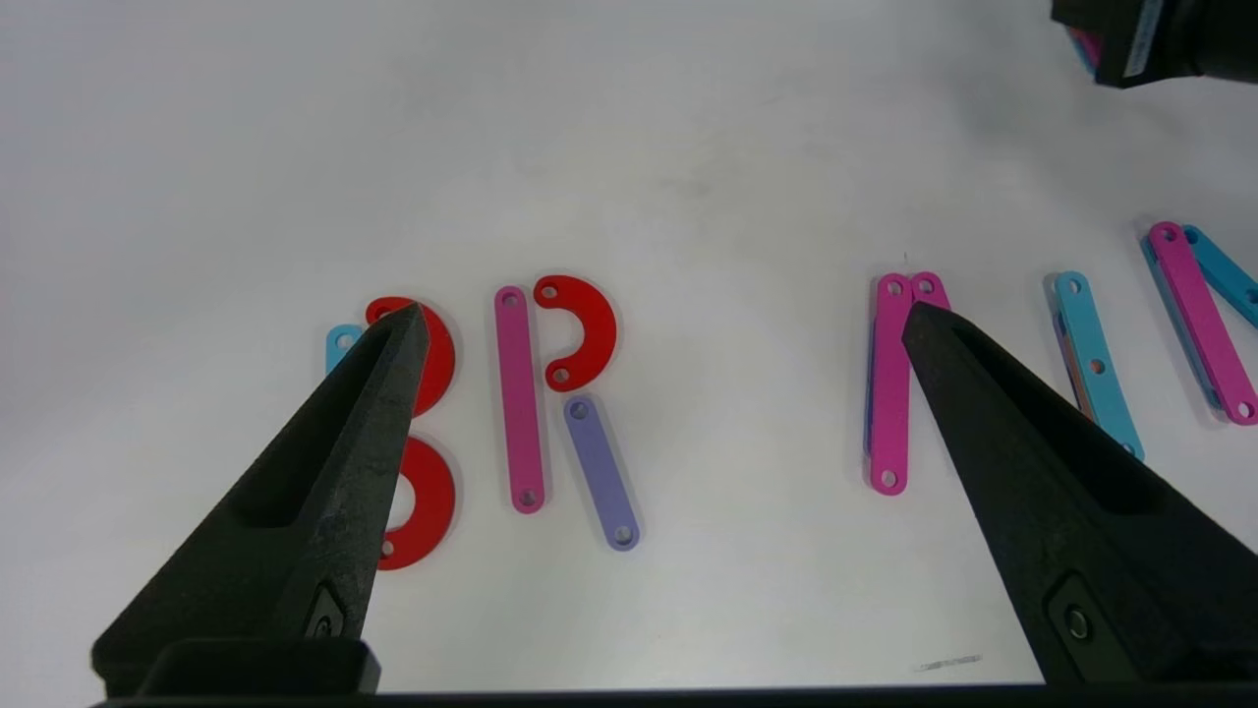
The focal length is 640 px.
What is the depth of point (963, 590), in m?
0.342
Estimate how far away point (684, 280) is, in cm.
38.5
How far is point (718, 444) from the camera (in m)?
0.359
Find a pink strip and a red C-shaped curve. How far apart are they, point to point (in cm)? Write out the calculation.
Pink strip: pixel (1168, 242), depth ≈ 39.7 cm
Red C-shaped curve: pixel (561, 291), depth ≈ 37.6 cm
Gap in the image plane ≈ 38.3 cm
Depth gap = 39.7 − 37.6 = 2.1 cm
Distance = √(gap in the image plane² + depth gap²) = √(38.3² + 2.1²) = 38.4 cm
